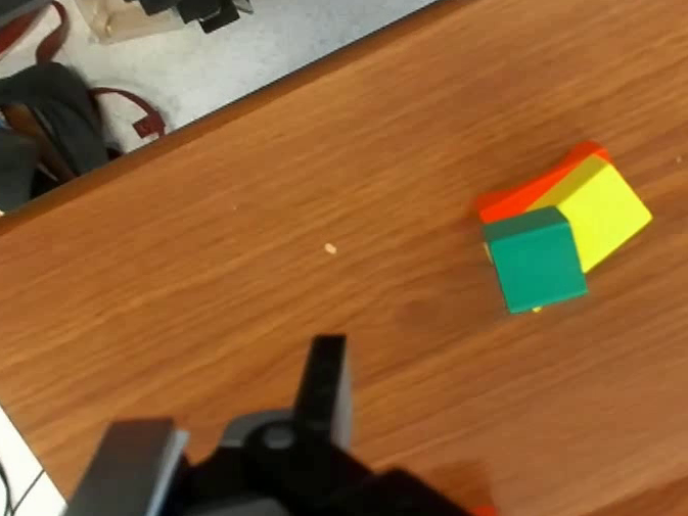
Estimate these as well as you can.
Give me the direct distance from the green block seen at (537, 267) to point (166, 30). [cm] No need to be exact. Digits only. 91
Give me the direct distance from point (429, 275) to point (278, 30). [cm] No need to be exact. Digits only. 79
Give me the direct distance from point (601, 448) to point (30, 32). [cm] No need to be exact. Digits only. 101
Give me the direct distance from point (11, 146) to point (59, 293). [cm] No need to be exact. Digits only. 69
